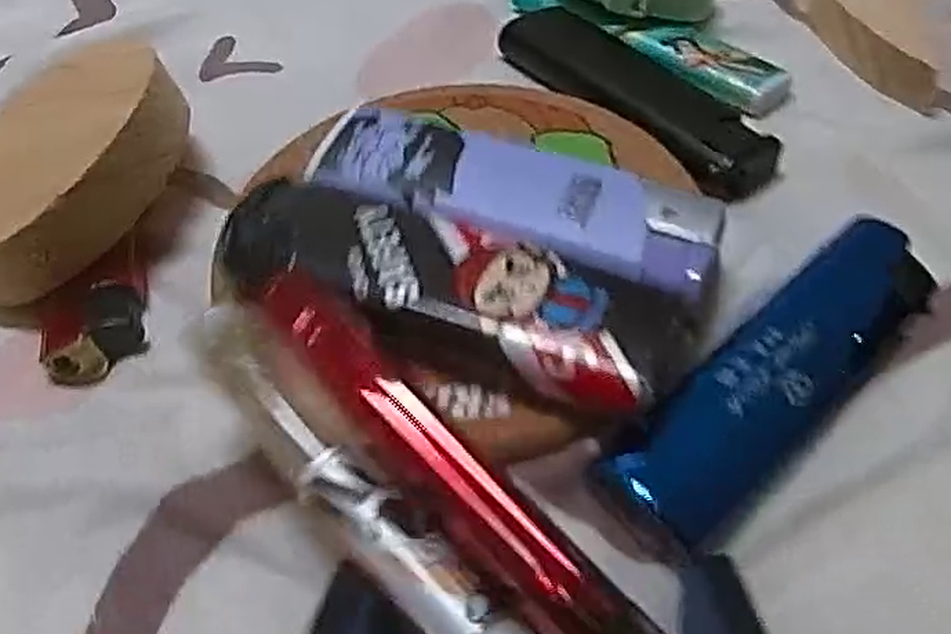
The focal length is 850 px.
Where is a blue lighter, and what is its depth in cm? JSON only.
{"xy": [723, 435], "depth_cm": 12.6}
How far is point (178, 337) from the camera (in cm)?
15.0
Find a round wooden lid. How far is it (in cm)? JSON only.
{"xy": [87, 142], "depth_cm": 14.7}
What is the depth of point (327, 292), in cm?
13.0
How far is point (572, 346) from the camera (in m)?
0.126
